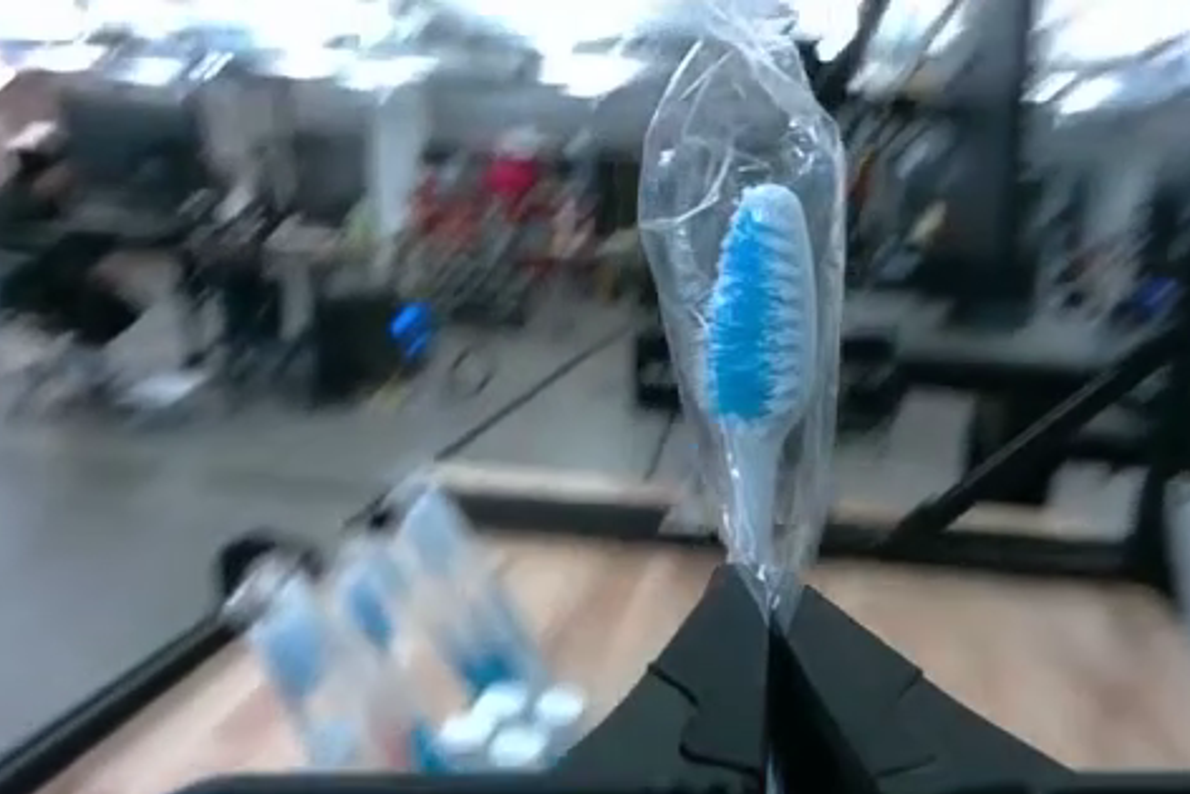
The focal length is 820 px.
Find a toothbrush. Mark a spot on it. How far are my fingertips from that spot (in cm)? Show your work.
Where the fingertips would meet: pixel (760, 604), depth ≈ 11.0 cm
Toothbrush: pixel (760, 351), depth ≈ 10.5 cm
Ahead = object depth - fingertip depth = 10.5 - 11.0 = -0.5 cm
Right of the fingertips ≈ 0.0 cm
Down from the fingertips ≈ -3.3 cm
Distance = √(ahead² + right² + down²) = √((-0.5)² + 0.0² + (-3.3)²) = 3.3 cm
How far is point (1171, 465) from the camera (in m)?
0.689
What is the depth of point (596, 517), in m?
0.782
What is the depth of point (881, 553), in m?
0.720
